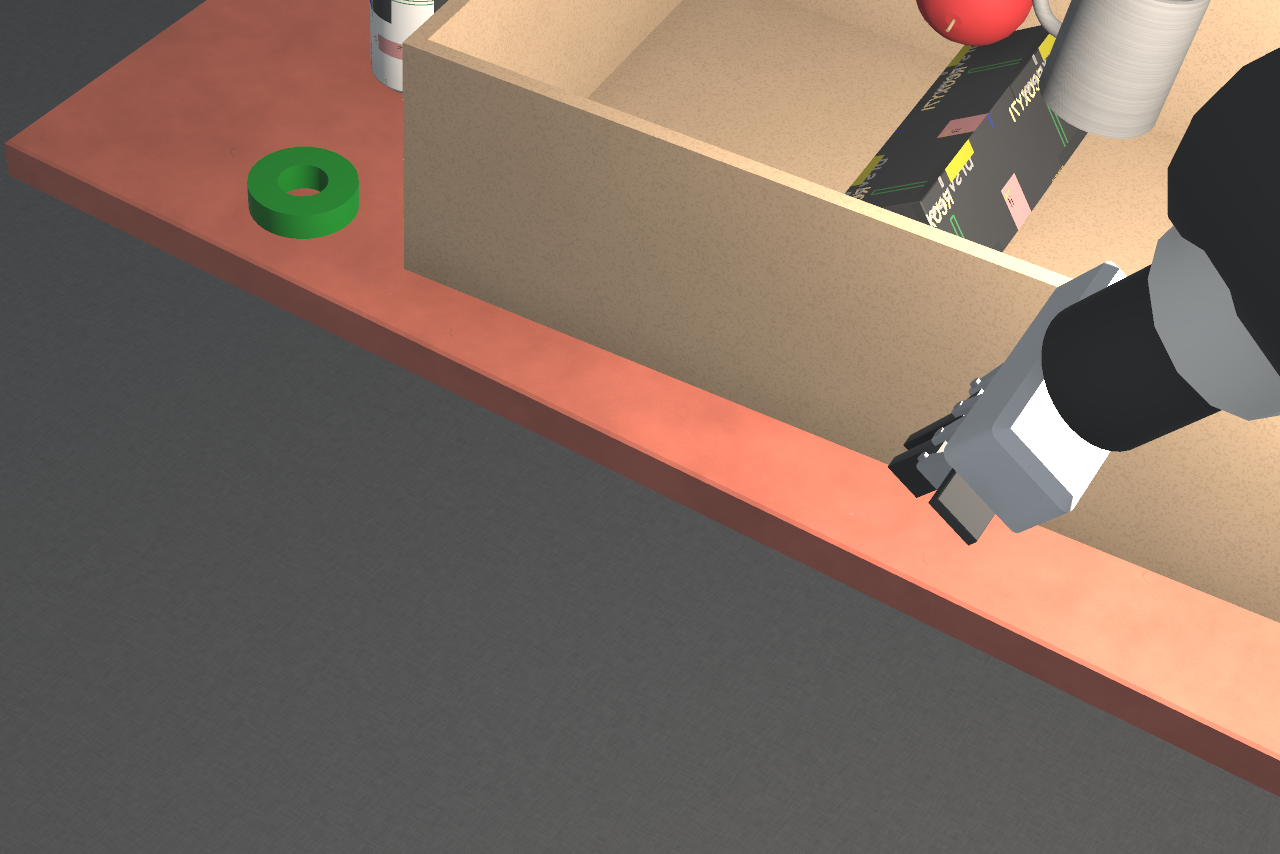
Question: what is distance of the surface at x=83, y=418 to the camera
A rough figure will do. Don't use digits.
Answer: eight feet

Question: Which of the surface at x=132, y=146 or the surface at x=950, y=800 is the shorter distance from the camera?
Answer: the surface at x=132, y=146

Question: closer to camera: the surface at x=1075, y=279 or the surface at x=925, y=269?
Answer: the surface at x=1075, y=279

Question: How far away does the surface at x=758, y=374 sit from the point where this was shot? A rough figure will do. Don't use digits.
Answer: five feet

